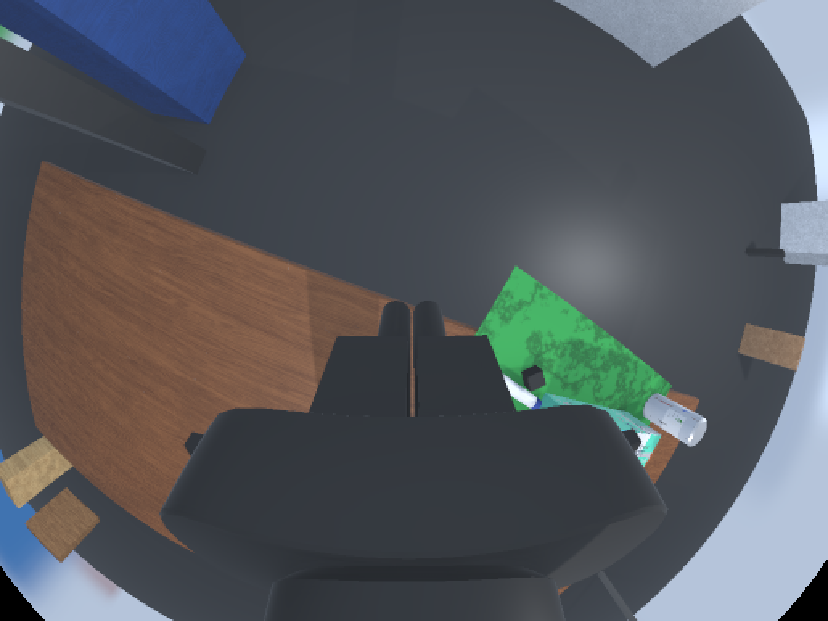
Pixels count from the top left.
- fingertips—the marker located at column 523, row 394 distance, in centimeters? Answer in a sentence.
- The marker located at column 523, row 394 sits 33.9 cm from the gripper's fingertips.
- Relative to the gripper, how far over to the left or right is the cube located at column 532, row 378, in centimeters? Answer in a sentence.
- The lateral offset of the cube located at column 532, row 378 from the gripper fingertips is 16.5 cm to the right.
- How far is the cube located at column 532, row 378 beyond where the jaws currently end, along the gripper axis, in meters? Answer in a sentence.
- Counting only the direction the gripper points, the cube located at column 532, row 378 is ahead of the jaw tips by 0.198 m.
